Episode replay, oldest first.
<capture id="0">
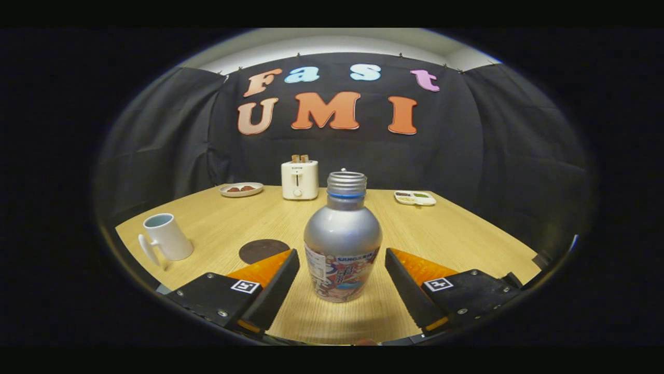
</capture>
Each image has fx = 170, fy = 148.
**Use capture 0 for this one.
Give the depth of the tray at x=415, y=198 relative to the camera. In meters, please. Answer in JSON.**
{"value_m": 0.60}

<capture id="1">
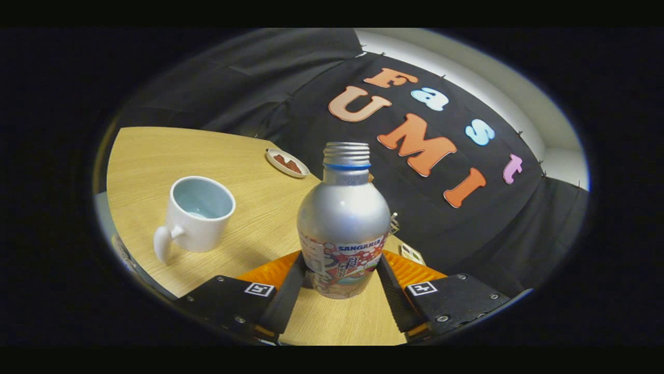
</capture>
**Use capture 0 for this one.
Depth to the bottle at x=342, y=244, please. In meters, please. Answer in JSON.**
{"value_m": 0.13}

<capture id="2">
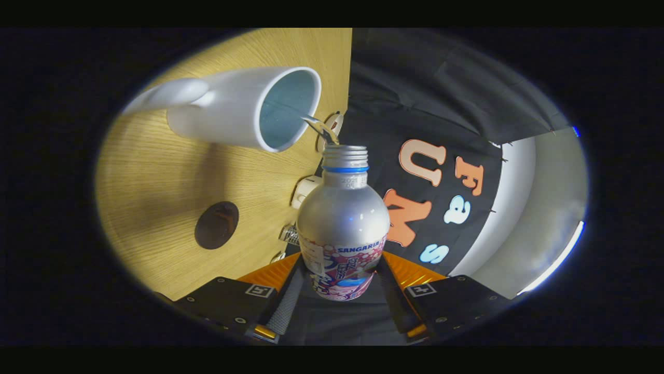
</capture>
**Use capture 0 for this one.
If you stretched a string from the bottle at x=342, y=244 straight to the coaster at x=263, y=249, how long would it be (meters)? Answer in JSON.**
{"value_m": 0.23}

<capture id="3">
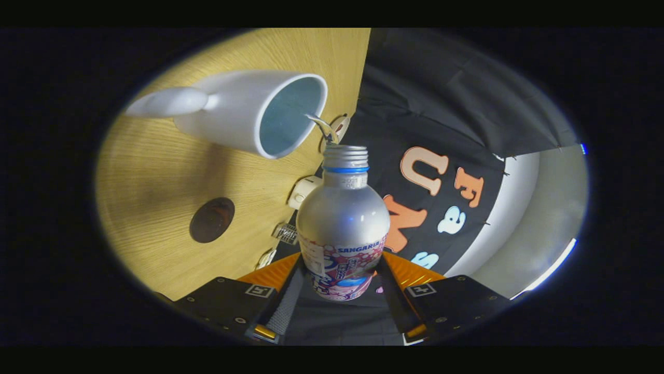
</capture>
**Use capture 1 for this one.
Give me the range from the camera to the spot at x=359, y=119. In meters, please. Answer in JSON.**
{"value_m": 0.83}

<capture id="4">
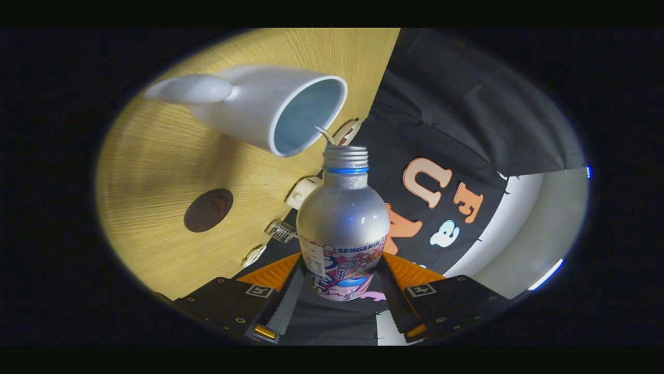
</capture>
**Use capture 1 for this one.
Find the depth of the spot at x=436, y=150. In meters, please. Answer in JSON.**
{"value_m": 0.73}

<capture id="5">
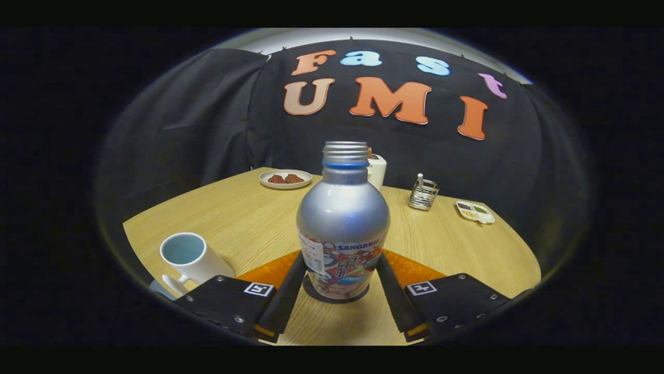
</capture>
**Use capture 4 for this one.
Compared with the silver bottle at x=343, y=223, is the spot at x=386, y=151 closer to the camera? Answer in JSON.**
{"value": false}

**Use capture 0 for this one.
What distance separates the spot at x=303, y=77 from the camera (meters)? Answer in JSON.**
{"value_m": 0.78}

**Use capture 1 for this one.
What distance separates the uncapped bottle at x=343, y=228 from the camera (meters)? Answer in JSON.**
{"value_m": 0.10}

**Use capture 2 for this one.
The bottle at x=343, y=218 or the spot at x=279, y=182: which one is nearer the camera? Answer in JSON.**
{"value": "bottle at x=343, y=218"}

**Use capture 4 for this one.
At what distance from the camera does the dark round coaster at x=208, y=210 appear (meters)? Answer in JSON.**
{"value_m": 0.19}

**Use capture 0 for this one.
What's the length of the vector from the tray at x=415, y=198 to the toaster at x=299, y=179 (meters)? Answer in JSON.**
{"value_m": 0.46}

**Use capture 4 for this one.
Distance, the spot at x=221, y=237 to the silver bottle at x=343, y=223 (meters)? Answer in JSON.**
{"value_m": 0.31}

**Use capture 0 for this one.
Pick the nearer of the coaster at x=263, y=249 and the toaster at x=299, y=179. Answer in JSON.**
{"value": "coaster"}

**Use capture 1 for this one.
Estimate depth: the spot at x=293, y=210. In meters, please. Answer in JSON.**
{"value_m": 0.44}

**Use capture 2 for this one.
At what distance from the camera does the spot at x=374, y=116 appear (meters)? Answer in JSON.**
{"value_m": 0.81}

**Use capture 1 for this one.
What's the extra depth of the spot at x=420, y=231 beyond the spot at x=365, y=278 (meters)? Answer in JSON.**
{"value_m": 0.67}

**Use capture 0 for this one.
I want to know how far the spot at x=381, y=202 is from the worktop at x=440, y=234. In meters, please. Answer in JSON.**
{"value_m": 0.31}

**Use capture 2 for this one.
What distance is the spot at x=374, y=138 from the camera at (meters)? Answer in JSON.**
{"value_m": 0.80}

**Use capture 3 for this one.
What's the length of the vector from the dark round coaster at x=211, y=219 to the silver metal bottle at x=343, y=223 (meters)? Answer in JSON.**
{"value_m": 0.22}

